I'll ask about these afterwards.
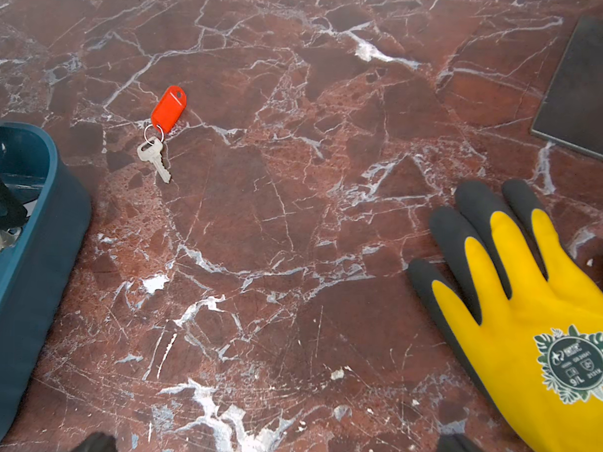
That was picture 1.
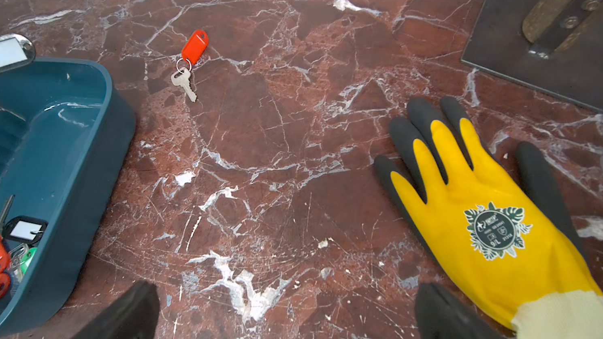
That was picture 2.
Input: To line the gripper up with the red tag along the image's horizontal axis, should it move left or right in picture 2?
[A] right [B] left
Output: B
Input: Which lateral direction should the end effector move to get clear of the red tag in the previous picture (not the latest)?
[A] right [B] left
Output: A
